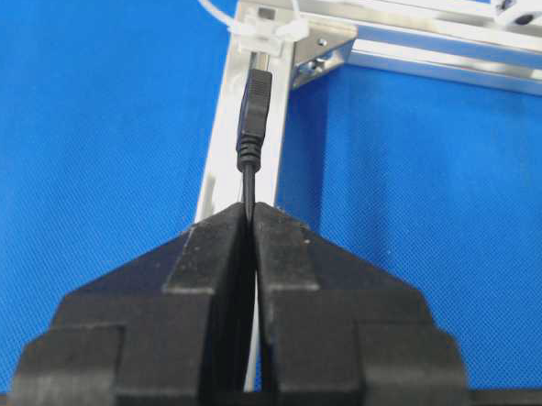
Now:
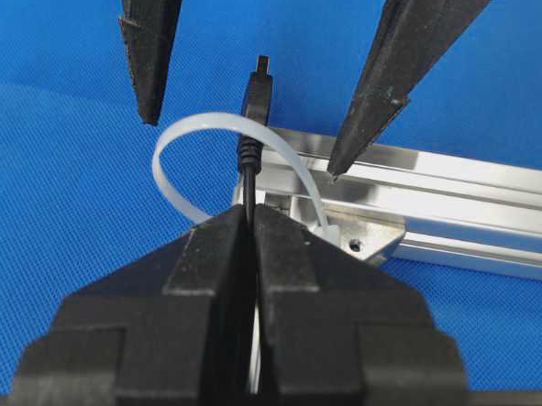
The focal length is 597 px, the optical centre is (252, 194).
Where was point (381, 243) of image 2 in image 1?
[339, 41]
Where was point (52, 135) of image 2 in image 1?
out of view
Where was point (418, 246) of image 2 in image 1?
[368, 53]
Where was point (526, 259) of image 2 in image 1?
[443, 62]
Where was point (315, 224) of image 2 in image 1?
[292, 20]
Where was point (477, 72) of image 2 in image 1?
out of view
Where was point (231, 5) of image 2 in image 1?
out of view
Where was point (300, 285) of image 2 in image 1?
on the gripper
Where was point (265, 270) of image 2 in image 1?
on the gripper
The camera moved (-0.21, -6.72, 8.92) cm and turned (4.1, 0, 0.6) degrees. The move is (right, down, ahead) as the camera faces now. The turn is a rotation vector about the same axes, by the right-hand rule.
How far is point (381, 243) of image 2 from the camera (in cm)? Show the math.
Match in image 1: (339, 41)
Lens distortion: small
Corrected for the turn = (339, 41) rotated by (-4.1, 0, -0.6) degrees = (336, 85)
Disparity in y = 85 - 243 = -158 px
Pixels from centre = 85 - 194 = -109 px
Depth = (focal length * move down - pixels from centre * move ahead) / disparity = (597 * (-6.72) - (-109) * 8.92) / (-158) = (-4011.84 - (-972.28)) / (-158) = -3039.56 / (-158) = 19.2 cm
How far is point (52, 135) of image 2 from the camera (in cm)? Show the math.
Match in image 1: out of view, so can't triangulate
Depth: about 23.1 cm
